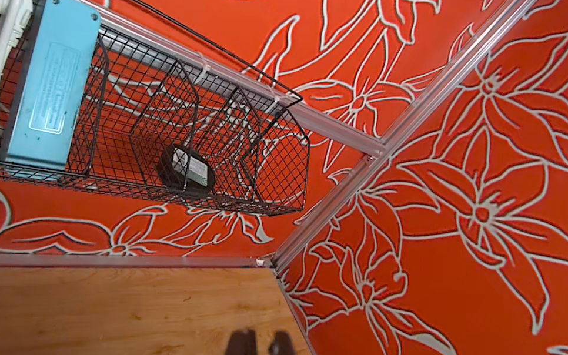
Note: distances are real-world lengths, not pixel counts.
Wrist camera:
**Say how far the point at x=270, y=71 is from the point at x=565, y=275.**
Roughly 0.601 metres in a straight line.

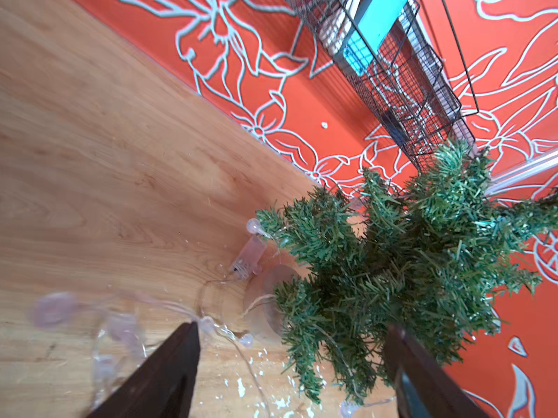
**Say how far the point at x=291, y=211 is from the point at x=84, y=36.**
Roughly 0.423 metres in a straight line.

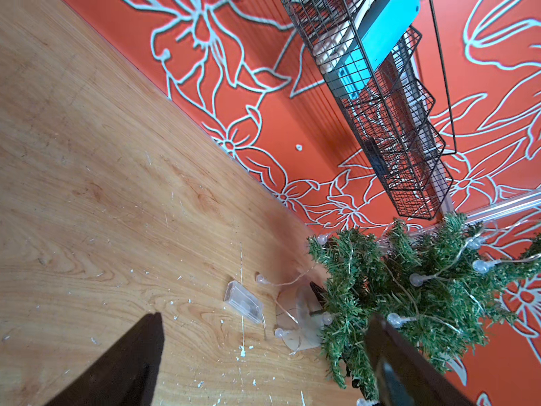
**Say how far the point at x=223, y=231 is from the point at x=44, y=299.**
Roughly 0.253 metres in a straight line.

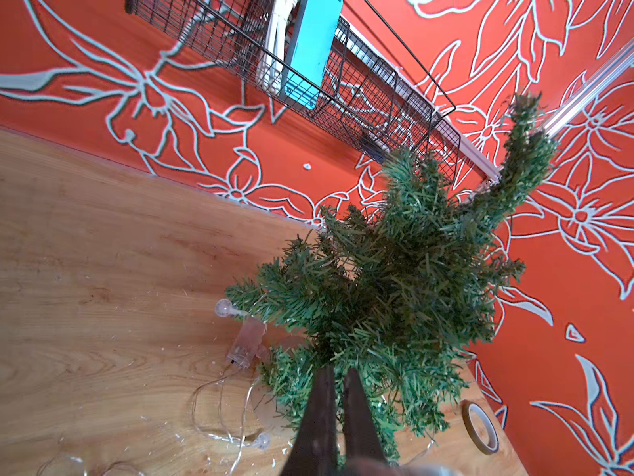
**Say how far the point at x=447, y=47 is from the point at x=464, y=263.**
Roughly 0.513 metres in a straight line.

